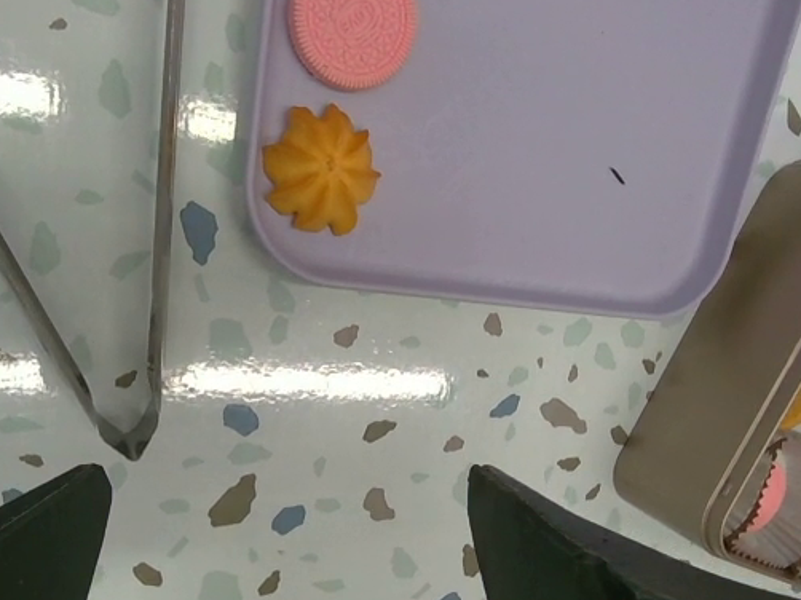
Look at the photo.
distance from camera to the pink cookie near (353,32)? Tell me briefly. Roughly 0.208 meters.
How far is the pink cookie near (353,32) laterally from where the fingertips are? Tell me briefly. Something like 0.020 meters right.
